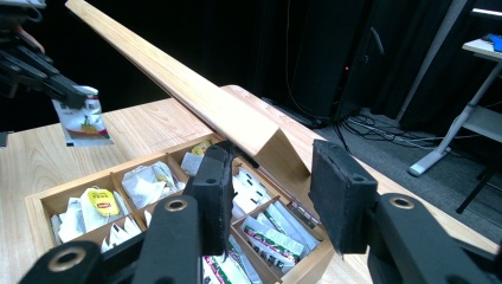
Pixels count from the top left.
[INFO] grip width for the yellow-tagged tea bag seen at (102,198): 2cm.
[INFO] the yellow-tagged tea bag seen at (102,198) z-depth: 27cm.
